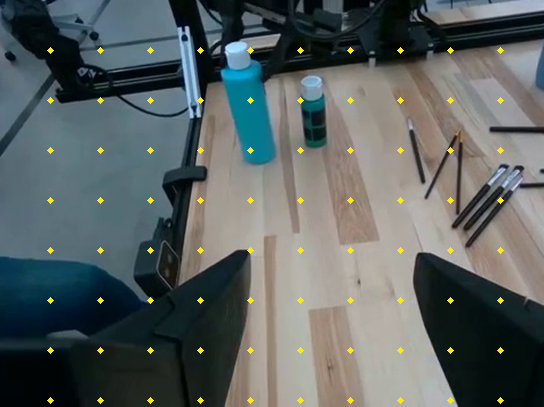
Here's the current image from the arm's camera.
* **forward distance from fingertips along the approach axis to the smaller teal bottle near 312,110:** 42 centimetres
